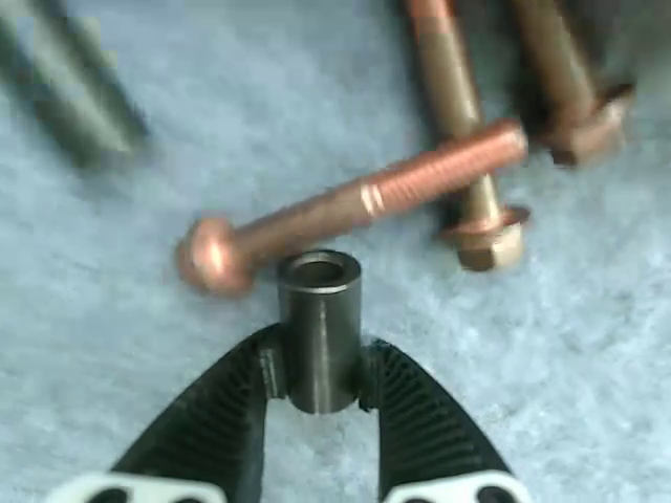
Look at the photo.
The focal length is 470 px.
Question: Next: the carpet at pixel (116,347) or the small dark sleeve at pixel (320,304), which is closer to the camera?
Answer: the small dark sleeve

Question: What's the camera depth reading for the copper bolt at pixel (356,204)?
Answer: around 104 millimeters

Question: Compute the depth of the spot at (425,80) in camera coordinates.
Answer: around 101 millimeters

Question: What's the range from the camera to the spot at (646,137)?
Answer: around 105 millimeters

